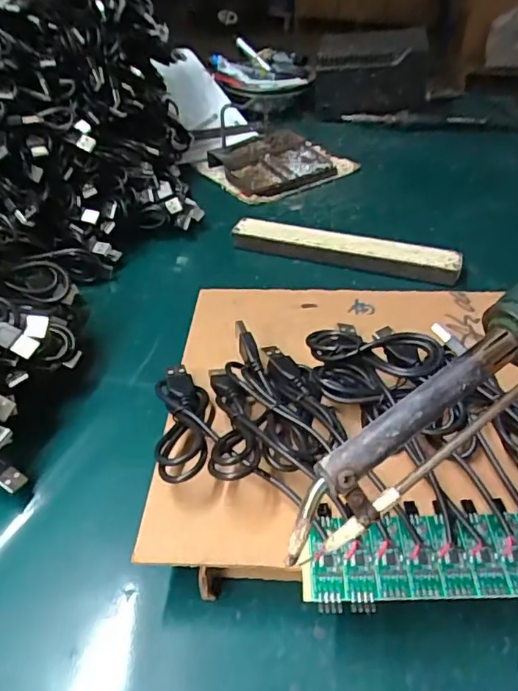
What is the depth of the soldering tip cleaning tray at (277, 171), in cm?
61.8
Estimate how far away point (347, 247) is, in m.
0.47
